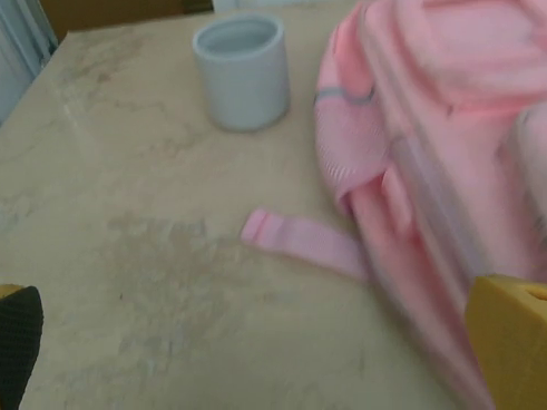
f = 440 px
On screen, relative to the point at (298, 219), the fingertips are lower.
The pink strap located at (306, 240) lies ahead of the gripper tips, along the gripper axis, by 15.3 centimeters.
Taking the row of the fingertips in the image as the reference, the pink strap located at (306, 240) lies above it.
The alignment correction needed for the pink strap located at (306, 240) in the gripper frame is 3.6 centimeters to the right and 10.5 centimeters down.
